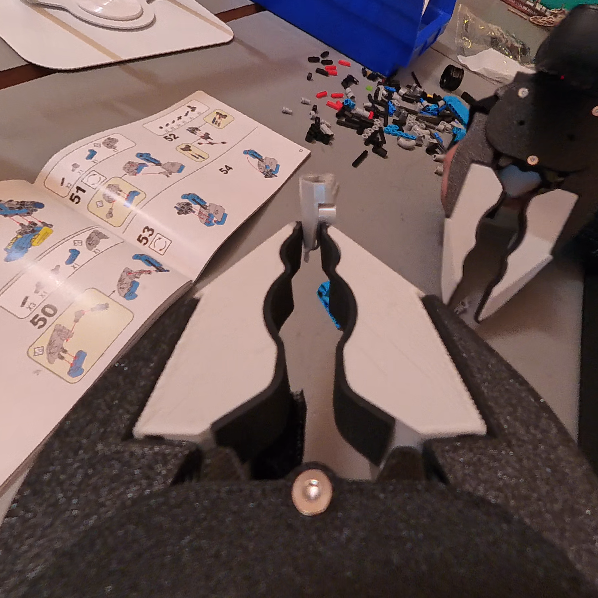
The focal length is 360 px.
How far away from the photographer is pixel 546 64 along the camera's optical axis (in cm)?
15.6

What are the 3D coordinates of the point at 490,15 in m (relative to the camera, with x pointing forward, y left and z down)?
(0.769, -0.463, -0.687)

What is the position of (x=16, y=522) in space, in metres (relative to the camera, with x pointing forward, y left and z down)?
(0.058, 0.040, 0.032)

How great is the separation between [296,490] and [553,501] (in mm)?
39

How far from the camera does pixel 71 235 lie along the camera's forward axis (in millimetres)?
211

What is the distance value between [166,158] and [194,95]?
10.5 centimetres

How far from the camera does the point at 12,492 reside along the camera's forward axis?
171 millimetres

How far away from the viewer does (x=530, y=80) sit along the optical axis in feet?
0.675

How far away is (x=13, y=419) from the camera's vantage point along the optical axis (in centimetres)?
17.7

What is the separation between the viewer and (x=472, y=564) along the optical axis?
48mm

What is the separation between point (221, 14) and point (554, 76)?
413 millimetres

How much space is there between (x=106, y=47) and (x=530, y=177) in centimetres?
39.2

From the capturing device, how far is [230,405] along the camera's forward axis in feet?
0.232

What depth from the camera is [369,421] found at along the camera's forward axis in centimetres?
7.2

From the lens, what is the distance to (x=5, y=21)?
30.8cm

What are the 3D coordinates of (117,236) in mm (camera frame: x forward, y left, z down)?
(231, 115, -42)
